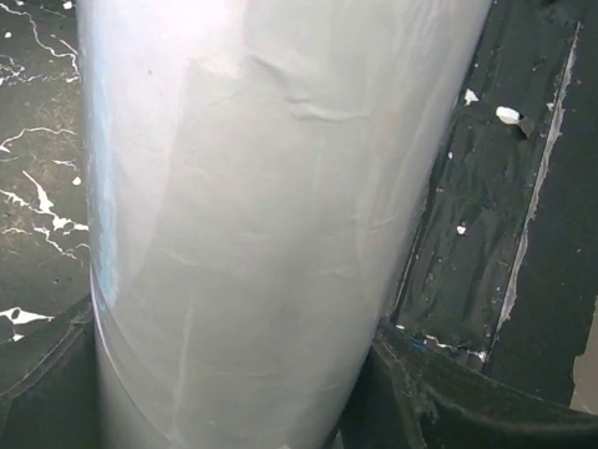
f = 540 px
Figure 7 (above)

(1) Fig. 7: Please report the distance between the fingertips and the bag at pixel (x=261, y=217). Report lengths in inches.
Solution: Distance is 3.1in.
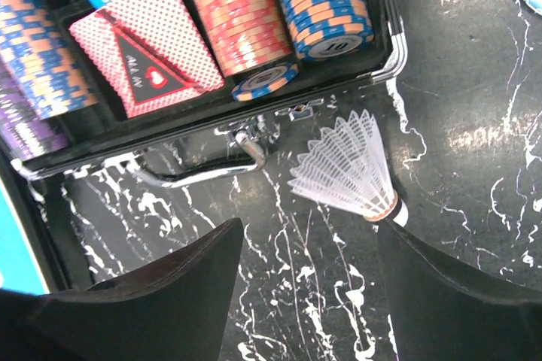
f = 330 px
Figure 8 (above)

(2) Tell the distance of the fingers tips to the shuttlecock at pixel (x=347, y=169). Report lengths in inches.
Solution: Around 3.3in to the shuttlecock at pixel (x=347, y=169).
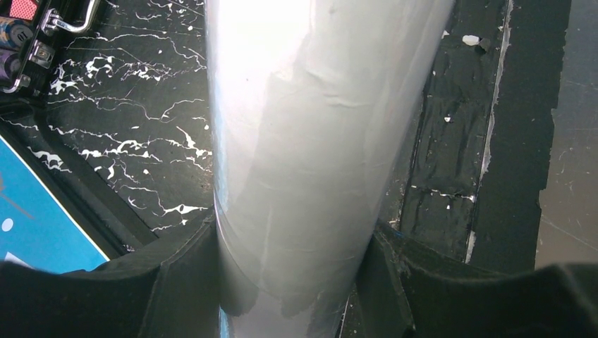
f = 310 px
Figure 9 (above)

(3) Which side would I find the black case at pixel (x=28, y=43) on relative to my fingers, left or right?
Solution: Left, no doubt.
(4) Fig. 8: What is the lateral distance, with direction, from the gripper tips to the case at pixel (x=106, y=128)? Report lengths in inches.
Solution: Estimate: 5.6in left.
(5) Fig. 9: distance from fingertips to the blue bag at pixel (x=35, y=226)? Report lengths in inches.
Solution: Distance is 15.0in.
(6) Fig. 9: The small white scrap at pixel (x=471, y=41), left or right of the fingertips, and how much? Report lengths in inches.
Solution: 7.5in right, roughly.
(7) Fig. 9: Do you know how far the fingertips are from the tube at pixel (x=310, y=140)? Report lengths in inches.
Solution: 3.2in in a straight line.
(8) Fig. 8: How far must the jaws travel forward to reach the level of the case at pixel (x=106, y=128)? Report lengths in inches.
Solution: Approximately 3.6in.
